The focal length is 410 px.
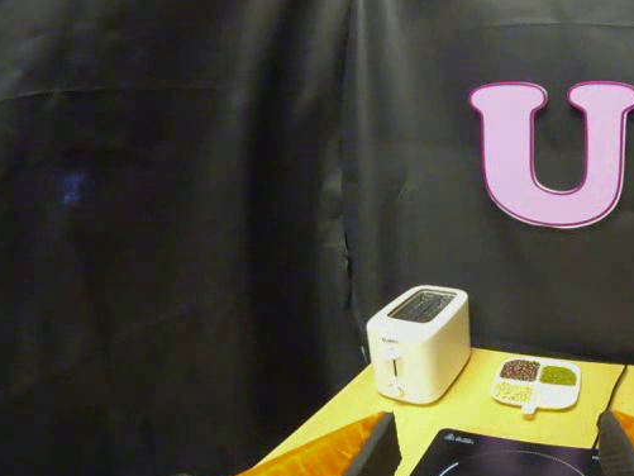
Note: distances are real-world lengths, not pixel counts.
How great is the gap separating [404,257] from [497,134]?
1.072ft

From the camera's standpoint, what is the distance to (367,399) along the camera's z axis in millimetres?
633

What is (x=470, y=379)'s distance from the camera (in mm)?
629

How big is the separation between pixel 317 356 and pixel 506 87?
0.725 metres

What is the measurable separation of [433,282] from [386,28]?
0.601 m

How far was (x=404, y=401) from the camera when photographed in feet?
1.992

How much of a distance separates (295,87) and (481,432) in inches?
29.92

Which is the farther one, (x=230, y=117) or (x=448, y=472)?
(x=230, y=117)

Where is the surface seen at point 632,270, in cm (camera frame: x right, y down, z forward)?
(49.6, 6.3, 50.0)

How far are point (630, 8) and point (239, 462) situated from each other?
3.811 feet

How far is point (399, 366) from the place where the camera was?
58.3 centimetres

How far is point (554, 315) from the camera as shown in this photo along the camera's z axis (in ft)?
1.999

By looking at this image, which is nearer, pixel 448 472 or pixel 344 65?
pixel 448 472

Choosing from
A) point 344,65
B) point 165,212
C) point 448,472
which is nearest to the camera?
point 448,472

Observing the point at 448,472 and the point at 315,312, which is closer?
the point at 448,472

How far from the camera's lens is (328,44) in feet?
2.610

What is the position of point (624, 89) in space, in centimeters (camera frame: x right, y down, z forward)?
(43.7, -27.2, 44.2)

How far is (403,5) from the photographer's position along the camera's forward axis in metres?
0.701

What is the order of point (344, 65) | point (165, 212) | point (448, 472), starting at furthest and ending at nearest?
point (344, 65), point (165, 212), point (448, 472)

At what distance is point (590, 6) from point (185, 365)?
3.098 ft

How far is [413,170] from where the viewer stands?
0.732 meters

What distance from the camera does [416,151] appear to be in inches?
28.29

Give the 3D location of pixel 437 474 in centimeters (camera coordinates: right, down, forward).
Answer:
(10.5, 30.8, 38.1)
